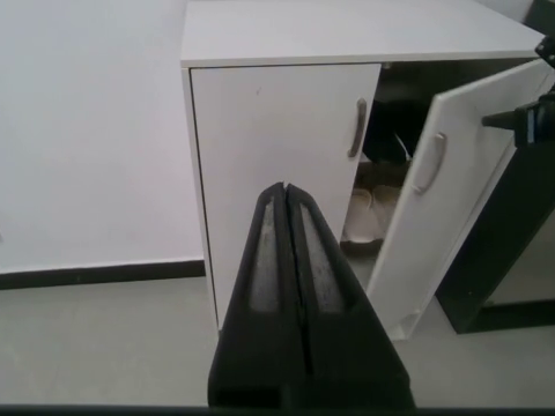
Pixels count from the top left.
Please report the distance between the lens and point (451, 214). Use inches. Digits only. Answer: 26.5
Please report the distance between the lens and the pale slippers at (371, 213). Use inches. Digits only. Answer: 34.3
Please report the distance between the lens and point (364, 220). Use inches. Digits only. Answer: 33.4
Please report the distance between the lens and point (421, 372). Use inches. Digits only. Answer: 39.2
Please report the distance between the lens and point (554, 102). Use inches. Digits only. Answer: 16.6
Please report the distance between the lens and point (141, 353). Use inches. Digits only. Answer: 37.8
